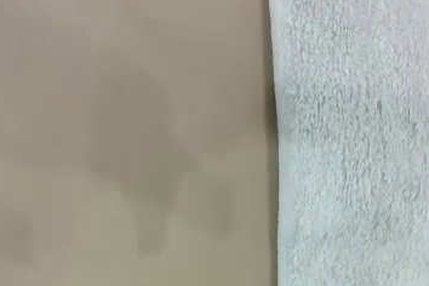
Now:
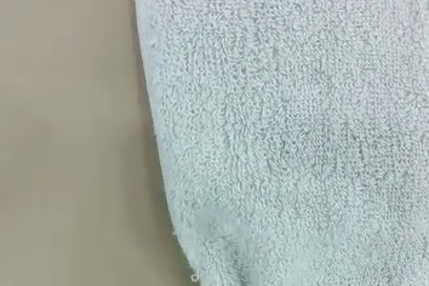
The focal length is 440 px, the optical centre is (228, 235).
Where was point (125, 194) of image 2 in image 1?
[252, 212]
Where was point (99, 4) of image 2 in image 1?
[237, 49]
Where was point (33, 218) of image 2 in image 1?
[166, 233]
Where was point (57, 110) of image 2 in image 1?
[196, 141]
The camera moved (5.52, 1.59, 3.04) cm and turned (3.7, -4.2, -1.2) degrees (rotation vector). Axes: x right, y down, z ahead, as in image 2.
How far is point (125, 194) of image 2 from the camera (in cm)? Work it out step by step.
In image 1: (252, 212)
Lens distortion: small
Corrected for the turn = (252, 212) rotated by (-3.7, 4.2, 1.2) degrees = (285, 241)
Parallax in x = 285 - 125 = 160 px
Pixels from centre = 285 - 228 = 57 px
Depth = (focal length * move right - pixels from centre * move ahead) / parallax = (440 * 5.52 - 57 * 3.04) / 160 = (2428.8 - 173.28) / 160 = 2255.52 / 160 = 14.1 cm
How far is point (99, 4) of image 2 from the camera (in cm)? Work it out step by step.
In image 1: (237, 49)
Lens distortion: too large to triangulate
Estimated depth: about 12.0 cm
